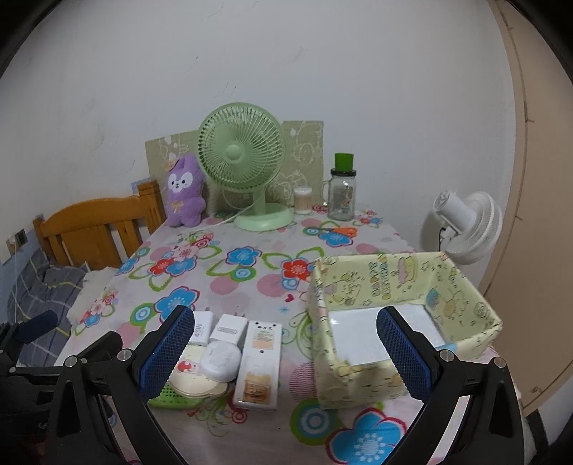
range to the point at (461, 327) - 0.199 metres
depth at the point at (317, 223) - 0.604 metres
more remote of the point at (263, 113) and the point at (333, 350) - The point at (263, 113)
distance camera to the point at (278, 303) - 0.340 metres
foreground pick, the point at (270, 367) vs the point at (274, 334) - The point at (270, 367)
3D dist the point at (317, 223) to the point at (274, 334) - 0.396 metres
